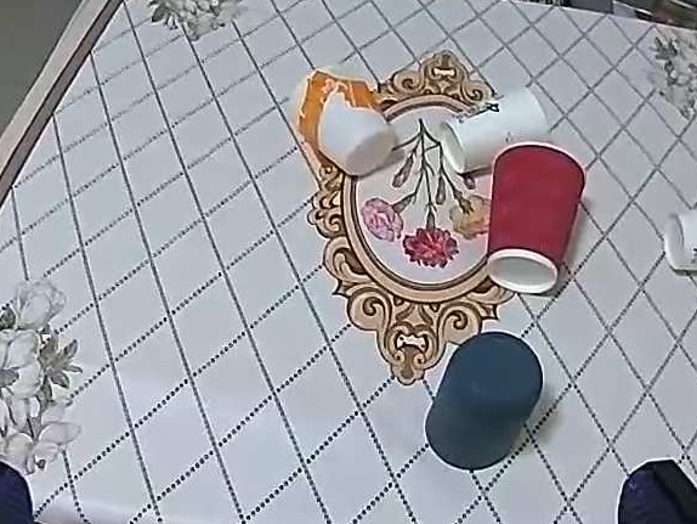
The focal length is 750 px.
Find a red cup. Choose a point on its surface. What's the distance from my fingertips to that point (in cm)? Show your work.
Where the fingertips would meet: at (320, 444), depth ≈ 13.1 cm
Red cup: at (536, 215), depth ≈ 61.1 cm
Ahead = object depth − fingertip depth = 61.1 − 13.1 = 48.0 cm
Right of the fingertips ≈ 18.1 cm
Down from the fingertips ≈ -6.4 cm
Straight-line distance = √(ahead² + right² + down²) = √(48.0² + 18.1² + (-6.4)²) = 51.7 cm
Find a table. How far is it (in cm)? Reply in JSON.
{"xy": [193, 518], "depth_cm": 51.8}
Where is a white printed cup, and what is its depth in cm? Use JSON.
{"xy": [493, 129], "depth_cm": 68.5}
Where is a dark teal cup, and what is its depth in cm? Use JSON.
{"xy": [483, 400], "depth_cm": 47.4}
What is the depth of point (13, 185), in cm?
70.9
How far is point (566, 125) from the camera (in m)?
0.773
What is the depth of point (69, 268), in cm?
65.2
